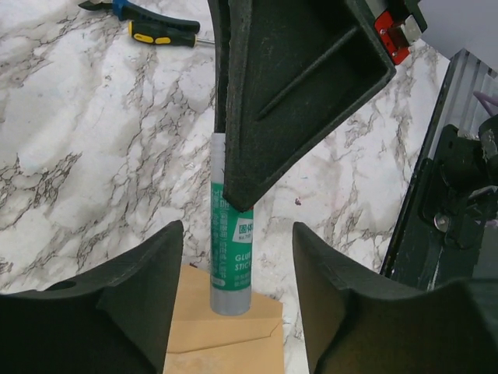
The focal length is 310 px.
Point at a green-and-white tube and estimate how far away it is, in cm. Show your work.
Pixel: (230, 225)
Edge pixels: (211, 224), (252, 224)
Size in the image = 252 − 211 = 41 px
Physical size ≈ 1.8 cm
Depth = focal length × physical size ÷ size in the image = 310 × 1.8 ÷ 41 = 13.6 cm
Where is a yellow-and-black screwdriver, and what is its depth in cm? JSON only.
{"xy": [151, 33], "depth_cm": 38.2}
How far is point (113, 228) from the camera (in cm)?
31.4
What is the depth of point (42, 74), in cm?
34.3
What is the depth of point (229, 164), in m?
0.121
